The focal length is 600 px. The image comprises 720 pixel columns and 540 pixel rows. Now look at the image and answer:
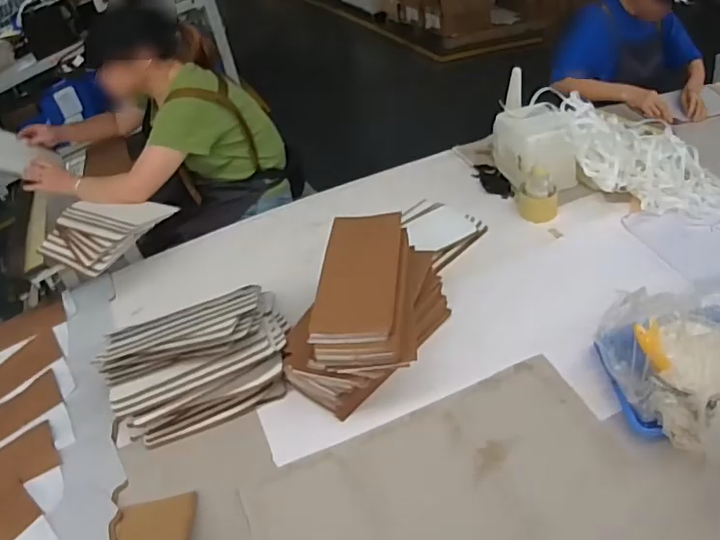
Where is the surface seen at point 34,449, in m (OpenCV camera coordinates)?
(-0.613, 0.317, 0.959)

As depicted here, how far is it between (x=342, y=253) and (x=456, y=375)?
0.271m

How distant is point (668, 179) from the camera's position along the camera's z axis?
1211 millimetres

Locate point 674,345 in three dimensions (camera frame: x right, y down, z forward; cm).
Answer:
(44.8, 9.0, 75.9)

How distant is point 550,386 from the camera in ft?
2.954

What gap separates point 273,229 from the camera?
139.5 cm

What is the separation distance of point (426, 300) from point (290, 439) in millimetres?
314

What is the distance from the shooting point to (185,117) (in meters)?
1.332

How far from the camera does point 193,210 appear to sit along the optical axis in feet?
4.930

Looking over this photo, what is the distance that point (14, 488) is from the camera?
89.9 centimetres

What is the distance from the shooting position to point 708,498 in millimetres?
655

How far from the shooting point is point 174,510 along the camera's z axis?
80.0 centimetres

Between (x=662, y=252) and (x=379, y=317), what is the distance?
653 millimetres

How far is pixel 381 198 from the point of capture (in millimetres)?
1396

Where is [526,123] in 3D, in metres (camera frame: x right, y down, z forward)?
(0.357, -0.325, 1.230)
